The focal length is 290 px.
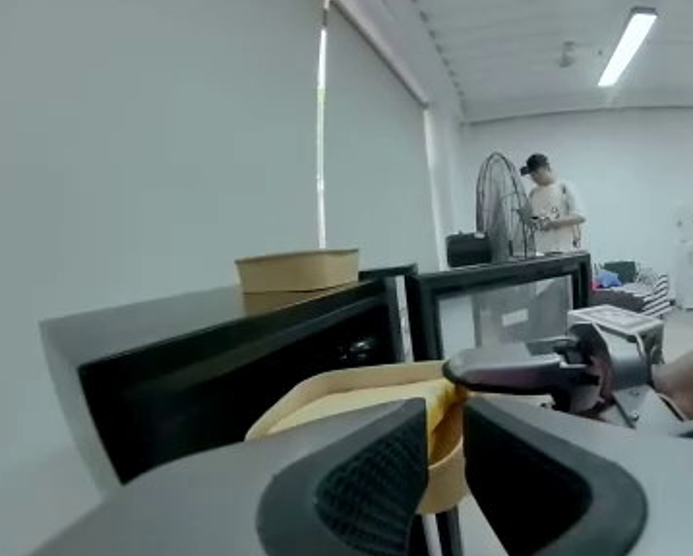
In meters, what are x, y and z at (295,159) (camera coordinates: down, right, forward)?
(-0.505, -0.240, 1.256)

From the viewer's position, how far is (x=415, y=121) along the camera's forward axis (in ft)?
7.979

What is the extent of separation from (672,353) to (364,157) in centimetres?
288.3

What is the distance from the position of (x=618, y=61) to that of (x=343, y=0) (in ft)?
7.115

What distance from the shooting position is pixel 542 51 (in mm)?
1861

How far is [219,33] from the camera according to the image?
860mm

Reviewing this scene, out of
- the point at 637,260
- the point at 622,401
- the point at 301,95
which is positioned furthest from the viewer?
the point at 637,260

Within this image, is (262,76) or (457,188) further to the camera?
(457,188)

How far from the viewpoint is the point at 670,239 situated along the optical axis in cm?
203.9

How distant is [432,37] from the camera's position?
78.22 inches

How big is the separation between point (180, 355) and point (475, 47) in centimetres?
308.2

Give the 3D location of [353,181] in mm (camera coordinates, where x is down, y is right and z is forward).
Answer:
(-546, 22, 1629)

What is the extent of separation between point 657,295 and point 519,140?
2.566 meters

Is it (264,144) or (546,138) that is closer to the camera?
(264,144)

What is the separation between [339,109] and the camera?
1.495 m

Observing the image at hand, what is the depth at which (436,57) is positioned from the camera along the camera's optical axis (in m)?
2.166

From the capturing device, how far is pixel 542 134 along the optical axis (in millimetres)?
2796

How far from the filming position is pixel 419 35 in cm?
184.4

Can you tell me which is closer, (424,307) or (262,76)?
(424,307)

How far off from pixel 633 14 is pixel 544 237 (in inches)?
70.10

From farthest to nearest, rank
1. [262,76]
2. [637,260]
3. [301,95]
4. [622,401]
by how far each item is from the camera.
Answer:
[637,260] → [301,95] → [262,76] → [622,401]

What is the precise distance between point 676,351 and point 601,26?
9.727 feet

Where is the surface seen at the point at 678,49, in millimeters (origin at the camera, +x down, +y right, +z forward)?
(-2276, 2978, 1092)
